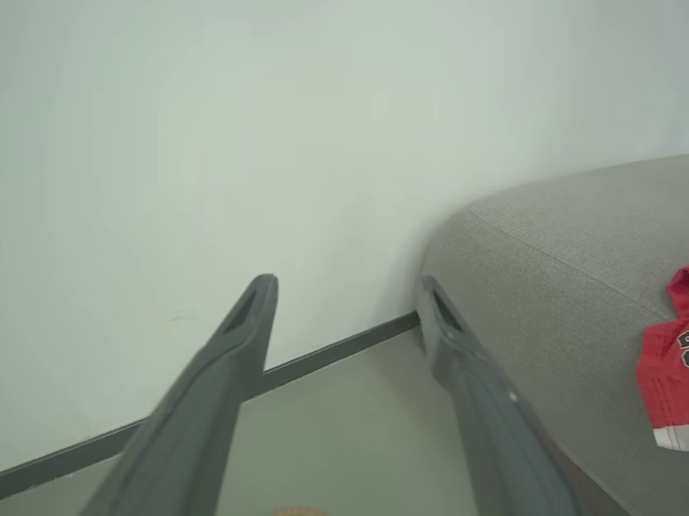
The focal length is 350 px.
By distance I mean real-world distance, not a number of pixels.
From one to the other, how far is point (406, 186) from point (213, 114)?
30.7 centimetres

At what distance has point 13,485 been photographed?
17.95 inches

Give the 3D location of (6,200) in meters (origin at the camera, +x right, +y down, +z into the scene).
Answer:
(-0.320, -0.055, 0.318)

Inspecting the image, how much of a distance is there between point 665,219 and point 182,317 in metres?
0.68

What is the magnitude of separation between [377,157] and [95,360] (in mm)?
473

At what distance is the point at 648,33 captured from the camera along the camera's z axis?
2.148 ft

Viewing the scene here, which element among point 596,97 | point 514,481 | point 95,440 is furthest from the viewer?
point 596,97

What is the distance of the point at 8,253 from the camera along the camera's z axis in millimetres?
338

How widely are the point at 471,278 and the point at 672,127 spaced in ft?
2.98

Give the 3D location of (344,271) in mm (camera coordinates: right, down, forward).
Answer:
(1, 23, 592)

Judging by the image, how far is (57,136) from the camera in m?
0.32

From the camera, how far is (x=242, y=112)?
1.277 feet

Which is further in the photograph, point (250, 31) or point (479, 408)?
point (250, 31)

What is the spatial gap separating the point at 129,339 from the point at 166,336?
45 millimetres

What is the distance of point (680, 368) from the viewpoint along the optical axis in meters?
0.31

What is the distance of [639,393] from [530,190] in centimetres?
35.3

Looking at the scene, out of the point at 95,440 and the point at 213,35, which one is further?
the point at 95,440

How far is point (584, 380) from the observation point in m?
0.40

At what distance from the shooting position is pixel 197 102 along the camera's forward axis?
36.2cm

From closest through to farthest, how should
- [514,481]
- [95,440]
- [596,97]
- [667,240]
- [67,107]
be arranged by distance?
1. [514,481]
2. [67,107]
3. [667,240]
4. [95,440]
5. [596,97]

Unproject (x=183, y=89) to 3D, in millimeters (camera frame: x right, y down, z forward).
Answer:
(-160, -168, 350)

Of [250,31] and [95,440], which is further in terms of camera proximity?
[95,440]

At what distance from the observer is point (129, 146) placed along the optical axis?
350mm
